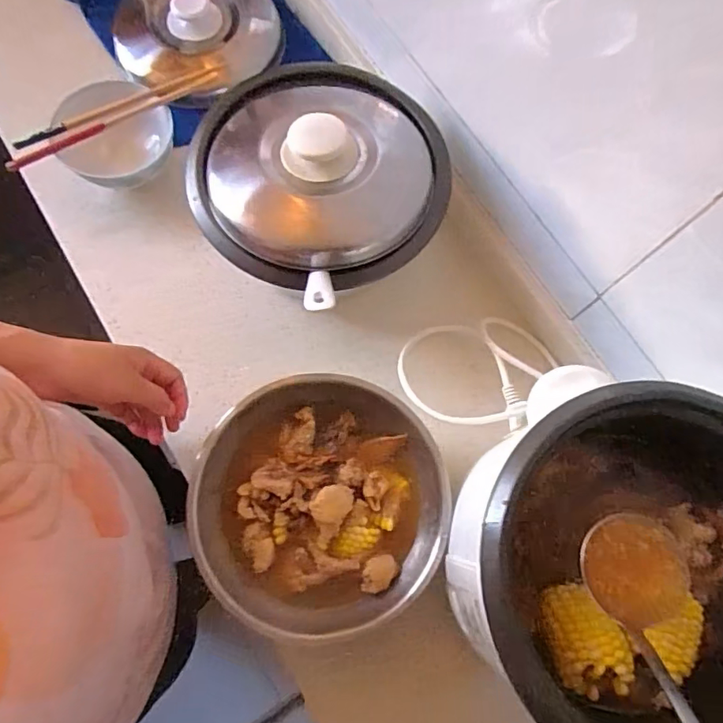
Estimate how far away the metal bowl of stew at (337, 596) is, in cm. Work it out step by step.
Edges: (320, 374), (320, 640)
True span: about 24.7 cm
Span in the image = 640 - 374 = 266 px
Focal length: about 530 px
Depth = focal length * true span / span in the image = 530 * 24.7 / 266 = 49.2 cm
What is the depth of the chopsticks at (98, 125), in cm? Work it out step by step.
Edges: (5, 164), (221, 68)
True span: about 25.0 cm
Span in the image = sqrt((221 - 5)^2 + (164 - 68)^2) = 236 px
Depth = focal length * true span / span in the image = 530 * 25.0 / 236 = 56.1 cm
